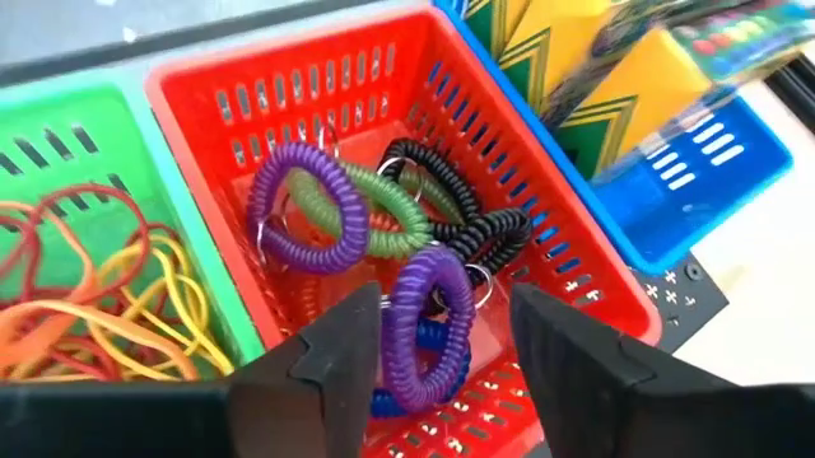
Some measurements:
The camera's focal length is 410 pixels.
Which way is the yellow-green crayon box at (488, 29) from the fingertips, left or right, and how far? Tell me briefly.
Best guess: 2.3 centimetres to the right.
I want to know how far the red basket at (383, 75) is from the camera. Answer in a sentence.
The depth is 18.0 centimetres.
How far laterally do the gripper fingers have to travel to be aligned with the red basket? Answer in a sentence.
My estimate is 2.2 centimetres to the left.
How far should I advance the hand so its fingertips are level with the yellow-green crayon box at (488, 29)? Tell me briefly.
Approximately 9.8 centimetres.
In the gripper frame, how far must I translate up or down so I'm aligned with the yellow-green crayon box at (488, 29)? Tell me briefly.
Approximately 7.7 centimetres up.
